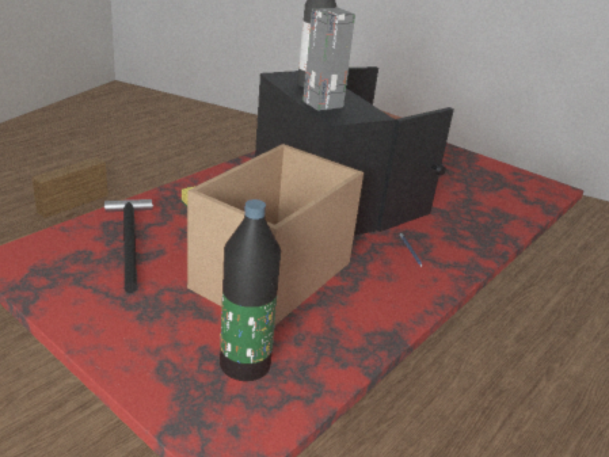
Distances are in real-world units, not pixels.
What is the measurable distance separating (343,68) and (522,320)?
1.75 metres

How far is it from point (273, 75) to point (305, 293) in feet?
2.01

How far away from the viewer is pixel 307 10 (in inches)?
54.79

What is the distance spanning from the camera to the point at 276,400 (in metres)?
0.99

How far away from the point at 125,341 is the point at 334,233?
447 millimetres

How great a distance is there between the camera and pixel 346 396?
1015 mm

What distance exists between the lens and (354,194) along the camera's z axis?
4.076 feet

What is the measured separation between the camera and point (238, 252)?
90.3 cm

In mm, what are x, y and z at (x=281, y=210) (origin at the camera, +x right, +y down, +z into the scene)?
(-53, -40, 1392)

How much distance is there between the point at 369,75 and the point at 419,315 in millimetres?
746

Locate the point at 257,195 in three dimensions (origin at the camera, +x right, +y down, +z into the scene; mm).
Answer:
(-101, -69, 1295)

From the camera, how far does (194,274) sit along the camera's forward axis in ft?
3.90

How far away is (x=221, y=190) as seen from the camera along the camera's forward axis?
3.865ft

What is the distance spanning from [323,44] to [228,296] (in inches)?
23.96

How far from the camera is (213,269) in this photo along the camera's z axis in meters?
1.15

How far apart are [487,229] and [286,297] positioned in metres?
0.63

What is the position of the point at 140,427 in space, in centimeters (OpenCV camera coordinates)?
(-24.7, 30.0, 92.0)

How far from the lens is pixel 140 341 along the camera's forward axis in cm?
107.3
